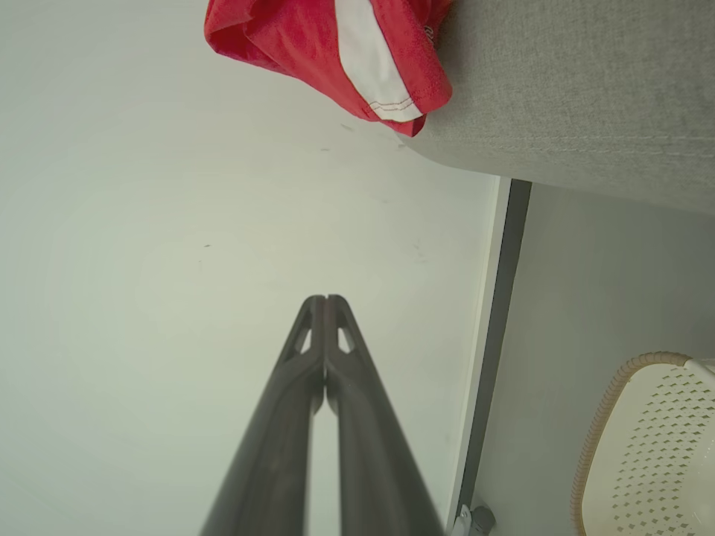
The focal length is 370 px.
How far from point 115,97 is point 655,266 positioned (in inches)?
30.83

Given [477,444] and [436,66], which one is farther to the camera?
[477,444]

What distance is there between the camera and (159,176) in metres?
0.569

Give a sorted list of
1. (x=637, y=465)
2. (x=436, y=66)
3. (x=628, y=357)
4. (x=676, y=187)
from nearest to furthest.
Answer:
(x=676, y=187)
(x=436, y=66)
(x=637, y=465)
(x=628, y=357)

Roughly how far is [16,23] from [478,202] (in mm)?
755

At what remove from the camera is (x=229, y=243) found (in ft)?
2.051

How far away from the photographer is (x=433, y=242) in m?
0.699

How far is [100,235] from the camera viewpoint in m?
0.576

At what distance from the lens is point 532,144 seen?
0.740 feet

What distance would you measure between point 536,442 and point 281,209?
2.174 ft

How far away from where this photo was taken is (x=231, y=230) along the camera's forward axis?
2.027 feet

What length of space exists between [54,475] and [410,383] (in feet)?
2.663

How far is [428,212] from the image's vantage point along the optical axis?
2.221ft

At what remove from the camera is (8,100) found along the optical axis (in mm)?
494

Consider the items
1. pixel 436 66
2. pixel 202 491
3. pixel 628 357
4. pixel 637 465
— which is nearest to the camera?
pixel 436 66

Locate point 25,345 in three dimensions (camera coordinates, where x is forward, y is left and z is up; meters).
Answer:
(0.604, 0.605, -0.138)

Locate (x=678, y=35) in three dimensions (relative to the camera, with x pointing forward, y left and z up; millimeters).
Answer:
(122, -105, 76)

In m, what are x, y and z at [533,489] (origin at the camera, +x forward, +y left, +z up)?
(0.710, -0.360, -0.451)

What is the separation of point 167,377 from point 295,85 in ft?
1.895

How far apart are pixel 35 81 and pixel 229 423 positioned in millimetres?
680

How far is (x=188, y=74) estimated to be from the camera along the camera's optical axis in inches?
20.98

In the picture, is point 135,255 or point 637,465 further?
point 135,255

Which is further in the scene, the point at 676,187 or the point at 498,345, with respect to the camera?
the point at 498,345
